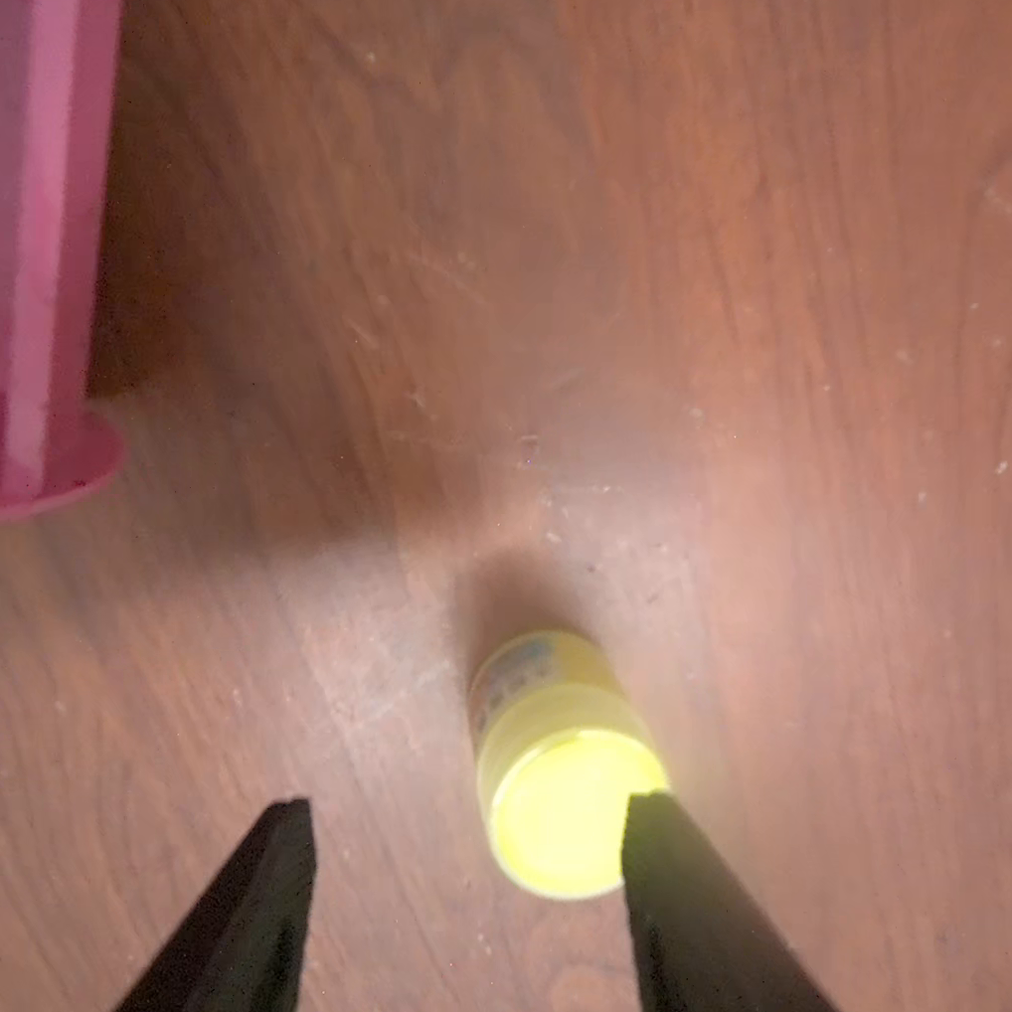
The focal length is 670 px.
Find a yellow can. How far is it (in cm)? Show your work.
Pixel: (565, 756)
Edges: (478, 786), (650, 743)
Span in pixels = √((650 − 478)² + (786 − 743)²) = 177 px
Real span ≈ 3.2 cm
Distance from the camera = focal length × real span / span in pixels = 670 × 3.2 / 177 = 12.1 cm
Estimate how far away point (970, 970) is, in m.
0.184
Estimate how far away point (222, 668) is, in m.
0.144
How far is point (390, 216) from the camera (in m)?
0.128
